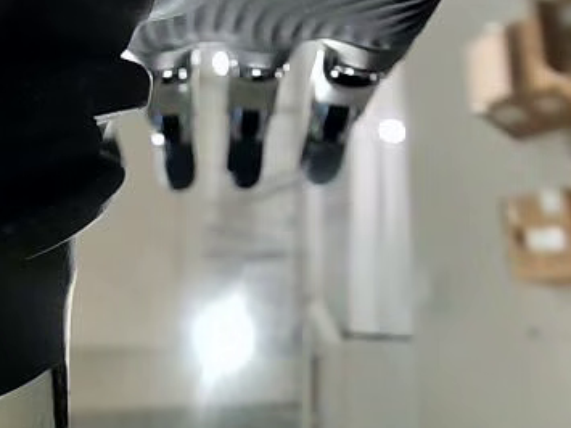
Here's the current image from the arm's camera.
1. Which one is closer to the lens, the spot at pixel <49, 255> or the spot at pixel <332, 155>, in this image?
spot at pixel <49, 255>
2. camera to the spot at pixel <242, 2> distance pls
Report lengths in cm. Digits only.
8.8
3. The spot at pixel <86, 103> or the spot at pixel <251, 137>, which one's closer?
spot at pixel <86, 103>
4. How far does the spot at pixel <225, 24> lie from the point of view of this shot? Report lengths in cm. Digits only.
9.4
